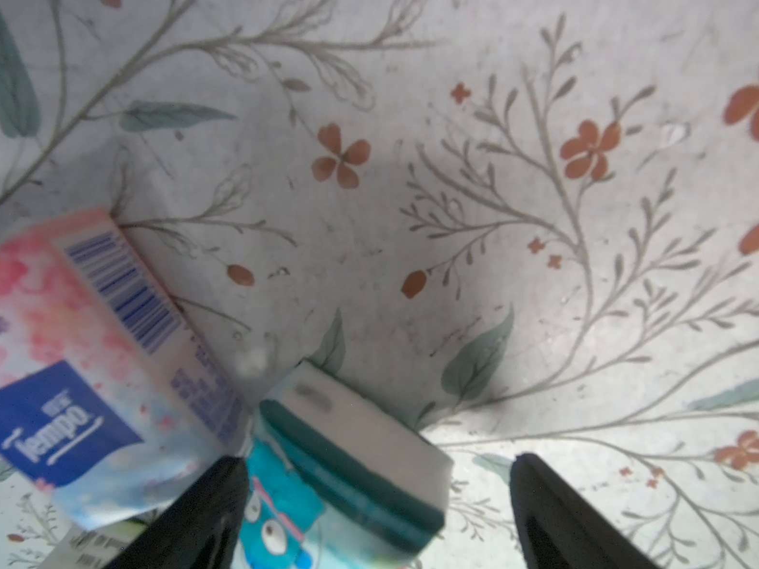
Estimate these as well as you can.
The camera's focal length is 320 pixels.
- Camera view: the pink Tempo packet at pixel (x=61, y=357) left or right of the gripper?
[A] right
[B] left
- [B]
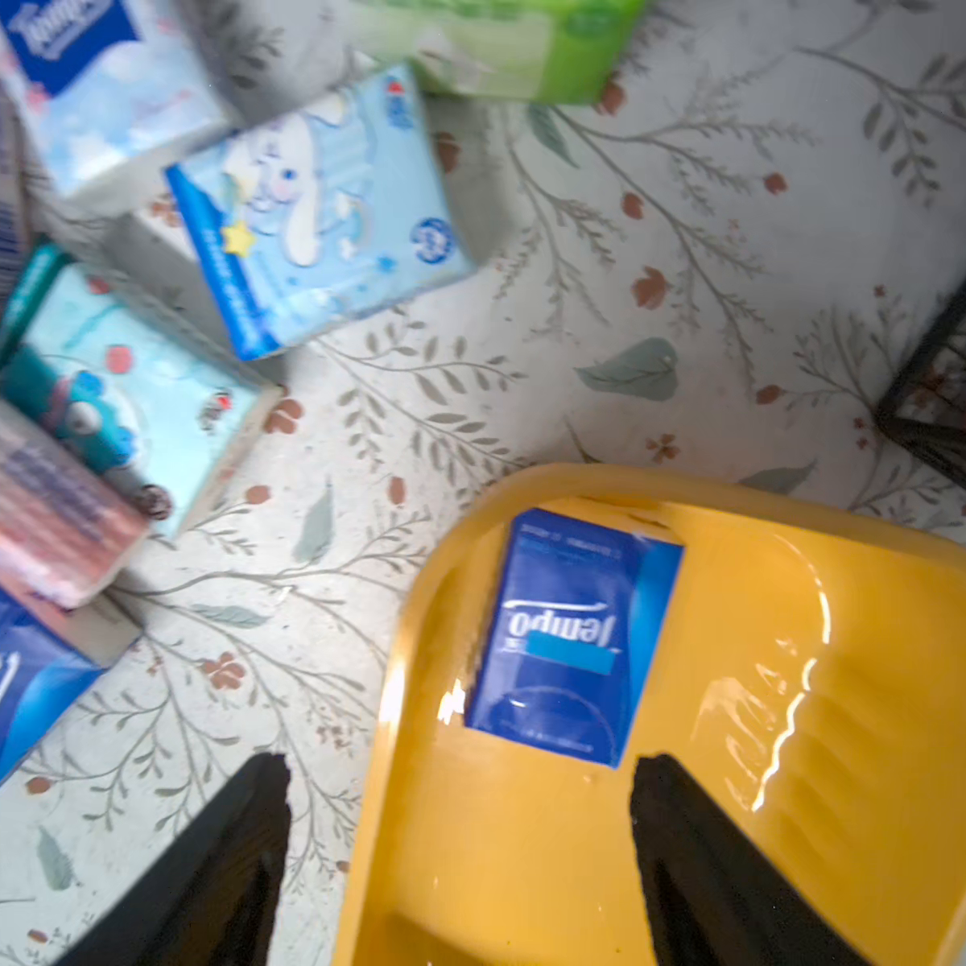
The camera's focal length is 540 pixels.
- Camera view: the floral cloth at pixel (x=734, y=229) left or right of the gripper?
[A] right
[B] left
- [A]
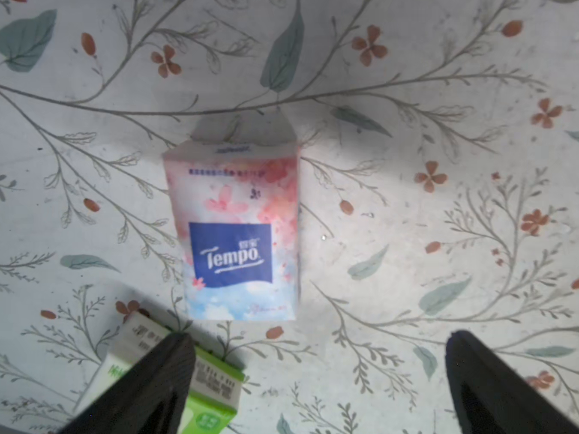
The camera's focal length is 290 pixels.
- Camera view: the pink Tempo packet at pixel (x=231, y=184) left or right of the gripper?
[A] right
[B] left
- [B]
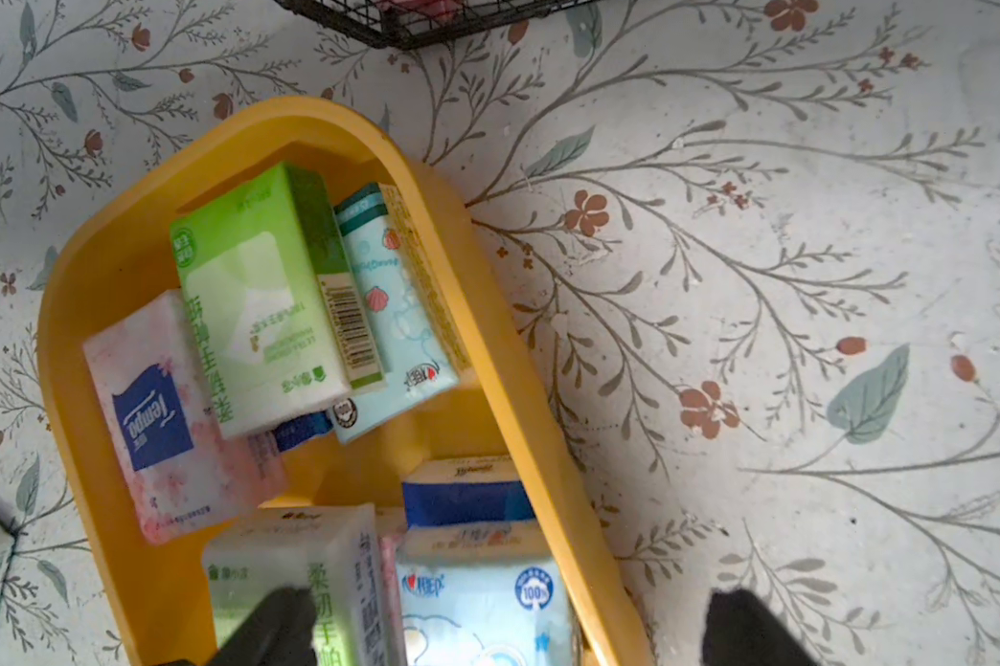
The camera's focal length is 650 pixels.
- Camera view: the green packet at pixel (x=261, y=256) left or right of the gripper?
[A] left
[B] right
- [A]
